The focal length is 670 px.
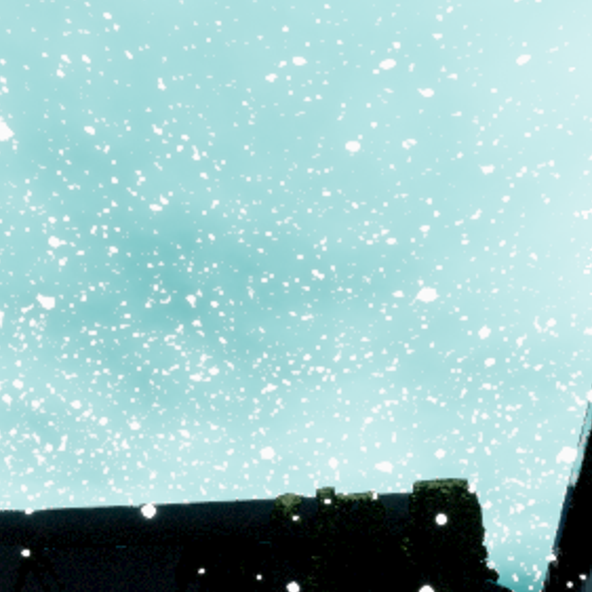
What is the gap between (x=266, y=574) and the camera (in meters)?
14.1

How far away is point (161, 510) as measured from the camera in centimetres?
1567

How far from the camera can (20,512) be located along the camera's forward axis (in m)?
16.6

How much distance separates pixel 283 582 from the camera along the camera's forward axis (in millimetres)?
13961

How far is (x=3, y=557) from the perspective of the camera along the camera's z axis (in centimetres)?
1576
